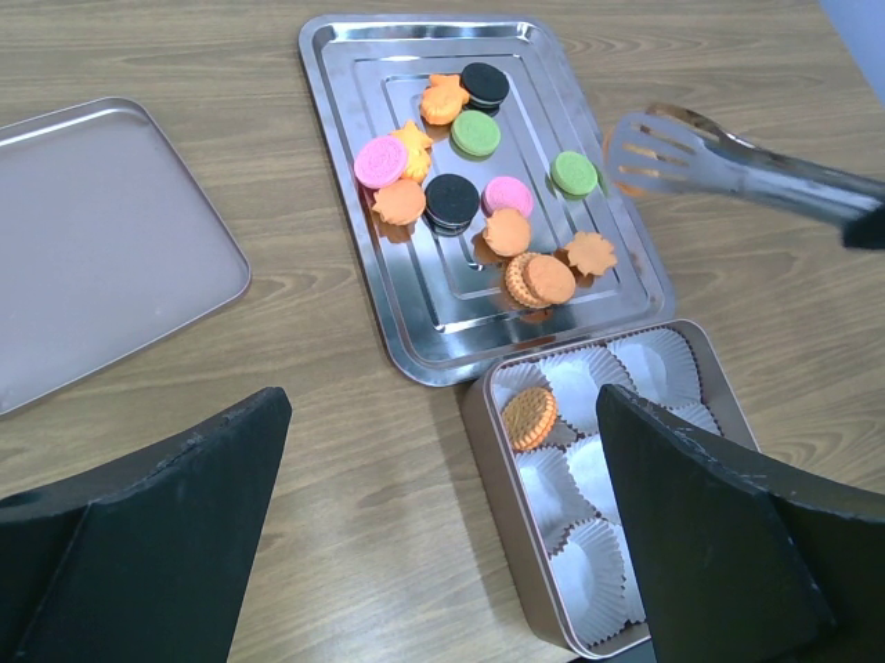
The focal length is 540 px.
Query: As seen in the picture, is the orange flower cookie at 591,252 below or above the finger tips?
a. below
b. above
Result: b
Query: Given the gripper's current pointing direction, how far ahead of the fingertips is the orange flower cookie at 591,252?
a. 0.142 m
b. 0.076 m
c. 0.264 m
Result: c
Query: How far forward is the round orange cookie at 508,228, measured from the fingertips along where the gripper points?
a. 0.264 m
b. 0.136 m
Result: a
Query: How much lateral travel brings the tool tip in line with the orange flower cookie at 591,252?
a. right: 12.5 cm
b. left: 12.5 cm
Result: a
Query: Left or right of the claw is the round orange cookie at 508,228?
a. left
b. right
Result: b
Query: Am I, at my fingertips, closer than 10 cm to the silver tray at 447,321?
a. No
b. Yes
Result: a
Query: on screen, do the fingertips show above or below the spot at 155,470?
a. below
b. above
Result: b
